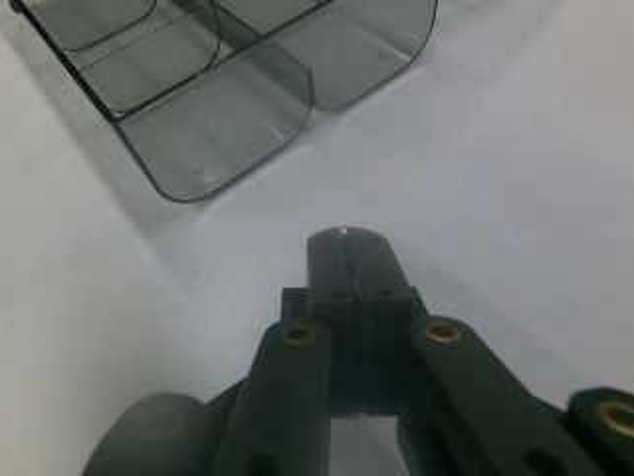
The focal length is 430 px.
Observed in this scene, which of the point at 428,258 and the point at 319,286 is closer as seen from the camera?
the point at 319,286

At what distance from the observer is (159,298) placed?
0.129 m

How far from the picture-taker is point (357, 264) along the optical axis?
0.088 meters

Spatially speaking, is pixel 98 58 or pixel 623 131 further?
pixel 98 58

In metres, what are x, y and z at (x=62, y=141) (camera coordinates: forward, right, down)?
(0.169, -0.102, -0.039)

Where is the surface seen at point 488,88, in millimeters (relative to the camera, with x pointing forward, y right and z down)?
(163, 64, -56)

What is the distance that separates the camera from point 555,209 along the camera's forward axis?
0.133 meters

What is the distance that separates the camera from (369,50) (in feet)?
0.579

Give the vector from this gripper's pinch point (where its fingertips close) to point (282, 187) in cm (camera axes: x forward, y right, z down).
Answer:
(3.4, -1.8, -2.4)

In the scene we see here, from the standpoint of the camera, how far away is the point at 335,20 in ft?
0.628

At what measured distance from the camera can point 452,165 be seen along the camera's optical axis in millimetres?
145

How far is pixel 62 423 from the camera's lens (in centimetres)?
11.2

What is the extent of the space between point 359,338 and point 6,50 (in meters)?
0.237

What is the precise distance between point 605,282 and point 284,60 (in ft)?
0.455

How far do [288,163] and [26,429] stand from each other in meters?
0.110

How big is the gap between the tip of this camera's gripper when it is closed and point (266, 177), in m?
0.051

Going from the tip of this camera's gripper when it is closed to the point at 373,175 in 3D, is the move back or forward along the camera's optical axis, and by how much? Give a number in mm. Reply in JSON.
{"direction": "forward", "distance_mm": 33}

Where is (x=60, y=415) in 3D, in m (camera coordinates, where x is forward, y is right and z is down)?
(0.113, -0.069, 0.048)

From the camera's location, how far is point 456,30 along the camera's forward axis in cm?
18.3

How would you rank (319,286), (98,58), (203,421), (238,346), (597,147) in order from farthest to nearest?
(98,58) > (597,147) > (238,346) > (319,286) > (203,421)

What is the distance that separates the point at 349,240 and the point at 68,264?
98mm

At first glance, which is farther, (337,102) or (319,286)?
(337,102)

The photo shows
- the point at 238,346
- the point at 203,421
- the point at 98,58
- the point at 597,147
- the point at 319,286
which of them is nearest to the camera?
the point at 203,421

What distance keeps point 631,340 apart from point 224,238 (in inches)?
4.55

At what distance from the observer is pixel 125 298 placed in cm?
13.0

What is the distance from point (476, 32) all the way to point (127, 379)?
0.604 ft

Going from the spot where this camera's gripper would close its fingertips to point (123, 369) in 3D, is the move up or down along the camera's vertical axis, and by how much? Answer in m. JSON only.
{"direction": "down", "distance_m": 0.030}
